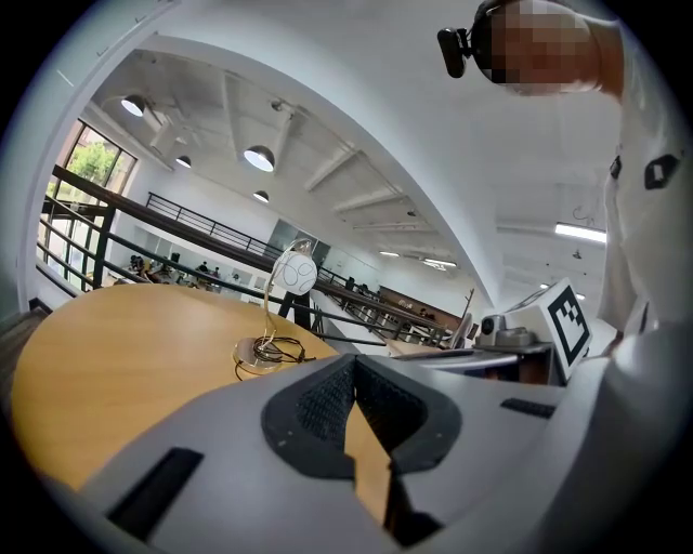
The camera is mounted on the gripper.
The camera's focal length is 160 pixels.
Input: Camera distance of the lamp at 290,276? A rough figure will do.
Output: Estimated at 42cm.
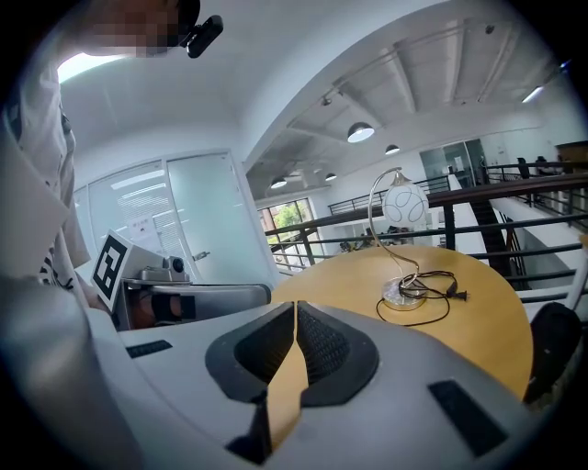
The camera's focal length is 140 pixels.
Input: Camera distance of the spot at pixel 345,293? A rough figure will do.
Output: Estimated at 51cm.
